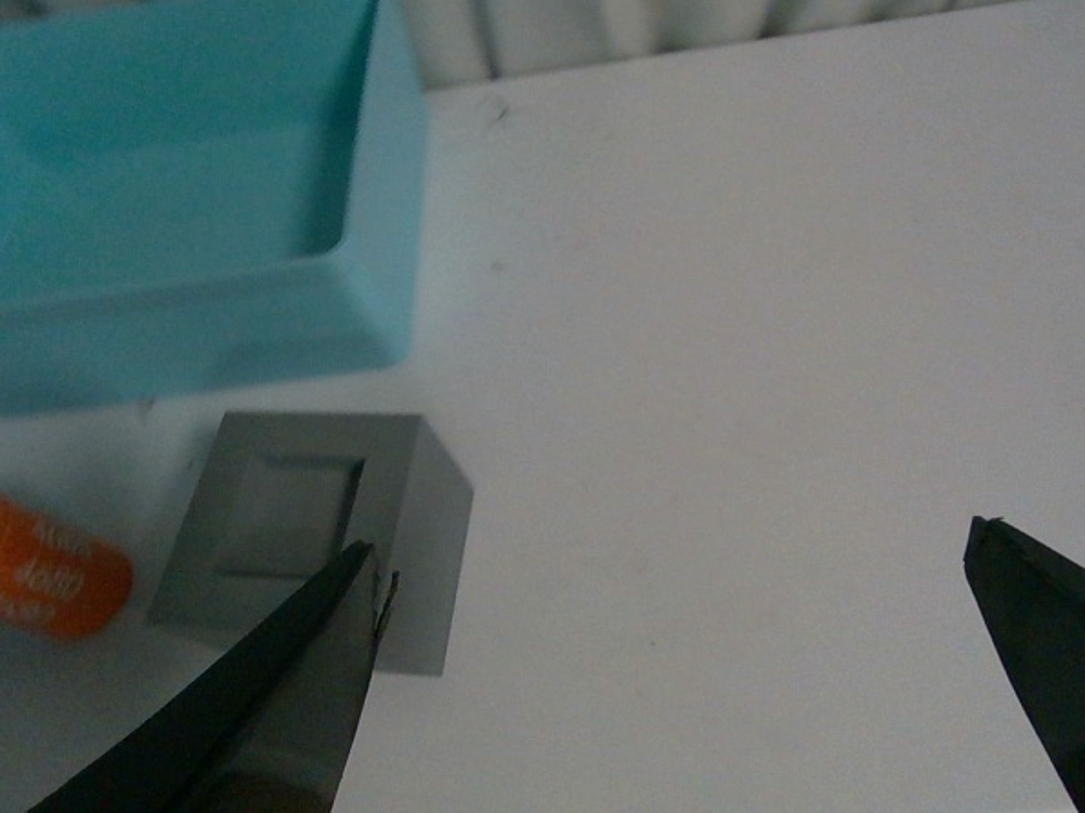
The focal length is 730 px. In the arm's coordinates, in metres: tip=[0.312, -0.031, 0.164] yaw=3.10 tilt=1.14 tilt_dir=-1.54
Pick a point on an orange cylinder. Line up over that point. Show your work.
Orange cylinder: at (55, 576)
Going straight down, the gripper lands at: (683, 768)
Gap right in the picture ≈ -0.267 m
Gap up in the picture ≈ 0.069 m
Picture right, in the arm's axes = (cos(yaw), sin(yaw)) = (cos(3.10), sin(3.10)) = (-0.999, 0.042)
Picture up, in the arm's axes = (-sin(yaw), cos(yaw)) = (-0.042, -0.999)
Move = gap right × picture right + gap up × picture up = -0.267 × (-0.999, 0.042) + 0.069 × (-0.042, -0.999) = (0.264, -0.080) m
Target = tip + move = (0.312, -0.031) + (0.264, -0.080) = (0.576, -0.111) m
Length of the move = √(0.264² + (-0.080)²) = 0.276 m
Lined up before moving (within 0.02 m)? 0.276 ≥ 0.02, so no
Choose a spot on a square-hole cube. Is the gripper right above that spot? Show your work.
Square-hole cube: at (312, 529)
Going straight down, the gripper lands at: (683, 768)
Gap right in the picture ≈ -0.137 m
Gap up in the picture ≈ 0.075 m
Picture right, in the arm's axes = (cos(yaw), sin(yaw)) = (cos(3.10), sin(3.10)) = (-0.999, 0.042)
Picture up, in the arm's axes = (-sin(yaw), cos(yaw)) = (-0.042, -0.999)
Move = gap right × picture right + gap up × picture up = -0.137 × (-0.999, 0.042) + 0.075 × (-0.042, -0.999) = (0.134, -0.081) m
Target = tip + move = (0.312, -0.031) + (0.134, -0.081) = (0.446, -0.112) m
Length of the move = √(0.134² + (-0.081)²) = 0.157 m
Lined up (within 0.02 m)? 0.157 ≥ 0.02, so no
